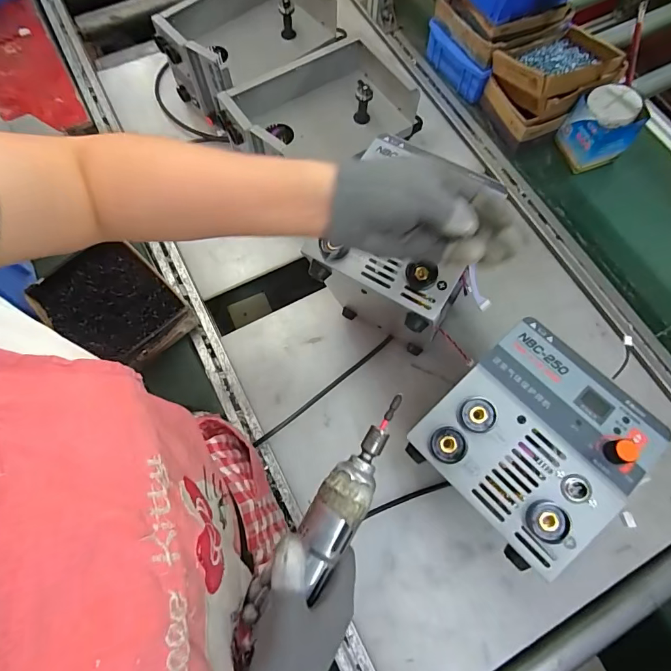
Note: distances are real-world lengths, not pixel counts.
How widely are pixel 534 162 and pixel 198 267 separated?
2.184 feet

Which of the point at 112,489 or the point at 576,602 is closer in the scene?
the point at 112,489

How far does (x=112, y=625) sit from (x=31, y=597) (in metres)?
0.04

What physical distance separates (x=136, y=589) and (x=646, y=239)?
96.6 centimetres

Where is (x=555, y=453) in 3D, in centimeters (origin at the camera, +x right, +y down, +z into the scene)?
(18.3, 9.8, 33.9)

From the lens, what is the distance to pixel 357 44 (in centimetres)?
70.2

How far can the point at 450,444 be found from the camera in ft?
1.16

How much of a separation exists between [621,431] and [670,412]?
417 mm

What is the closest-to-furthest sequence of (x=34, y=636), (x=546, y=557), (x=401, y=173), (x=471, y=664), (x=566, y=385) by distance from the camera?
(x=34, y=636), (x=401, y=173), (x=546, y=557), (x=566, y=385), (x=471, y=664)

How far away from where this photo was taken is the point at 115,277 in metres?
0.65

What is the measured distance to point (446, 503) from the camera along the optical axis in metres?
0.59

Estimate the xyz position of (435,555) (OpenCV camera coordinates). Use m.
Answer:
(0.141, 0.309, 0.575)

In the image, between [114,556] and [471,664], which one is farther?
[471,664]

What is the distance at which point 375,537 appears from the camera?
1.871ft

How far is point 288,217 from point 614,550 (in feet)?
2.10

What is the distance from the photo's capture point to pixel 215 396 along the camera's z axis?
0.64 m

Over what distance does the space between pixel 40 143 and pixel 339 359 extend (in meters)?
0.46

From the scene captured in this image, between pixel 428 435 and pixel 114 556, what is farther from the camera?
pixel 428 435

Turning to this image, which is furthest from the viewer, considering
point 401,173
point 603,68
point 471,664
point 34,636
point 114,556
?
point 603,68

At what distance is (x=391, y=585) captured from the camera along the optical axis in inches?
22.05

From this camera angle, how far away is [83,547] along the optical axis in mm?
192

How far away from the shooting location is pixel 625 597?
578 mm

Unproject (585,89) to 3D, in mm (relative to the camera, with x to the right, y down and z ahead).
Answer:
(436, -430, 715)
